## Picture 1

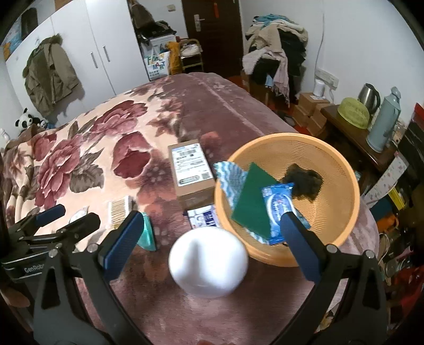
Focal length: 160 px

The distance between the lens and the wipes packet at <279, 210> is 28.1cm.
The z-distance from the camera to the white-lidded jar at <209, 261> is 17.3cm.
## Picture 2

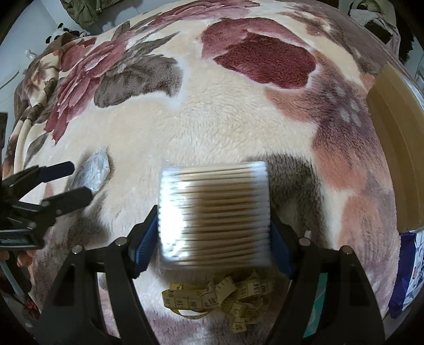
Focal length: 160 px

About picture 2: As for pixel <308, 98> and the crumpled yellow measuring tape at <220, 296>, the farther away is pixel <308, 98>.
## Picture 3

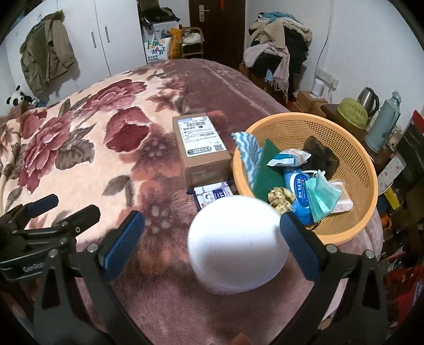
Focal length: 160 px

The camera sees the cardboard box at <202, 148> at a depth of 30.3cm.
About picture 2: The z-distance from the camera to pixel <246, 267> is 8.5cm.
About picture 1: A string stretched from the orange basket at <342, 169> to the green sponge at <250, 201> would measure 20.5cm.
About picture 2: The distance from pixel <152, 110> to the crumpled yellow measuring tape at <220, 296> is 19.2cm.
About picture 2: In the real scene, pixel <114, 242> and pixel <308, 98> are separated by 20.5cm, point to point.
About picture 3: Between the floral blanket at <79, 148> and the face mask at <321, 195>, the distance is 67.1cm.
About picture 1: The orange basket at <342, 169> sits 24.6cm from the camera.
